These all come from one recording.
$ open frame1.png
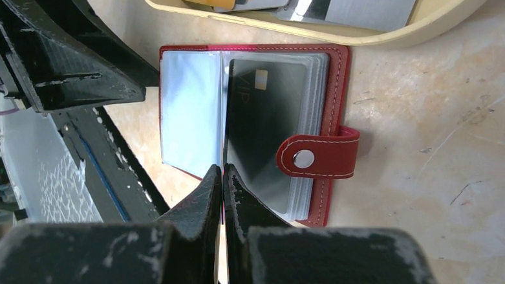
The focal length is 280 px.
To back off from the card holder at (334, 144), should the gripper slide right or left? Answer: left
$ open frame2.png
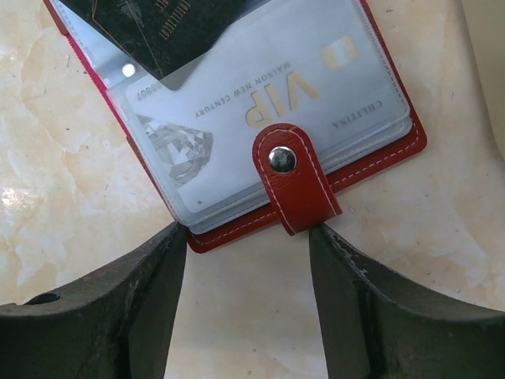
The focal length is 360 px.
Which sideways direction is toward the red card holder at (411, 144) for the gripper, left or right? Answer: right
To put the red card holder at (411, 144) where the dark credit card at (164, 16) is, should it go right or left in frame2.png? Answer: left
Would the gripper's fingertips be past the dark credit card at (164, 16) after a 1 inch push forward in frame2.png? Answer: no
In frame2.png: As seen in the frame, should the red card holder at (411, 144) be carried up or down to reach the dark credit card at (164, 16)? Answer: up
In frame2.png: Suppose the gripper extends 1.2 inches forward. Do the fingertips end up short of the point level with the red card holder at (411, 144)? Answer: no
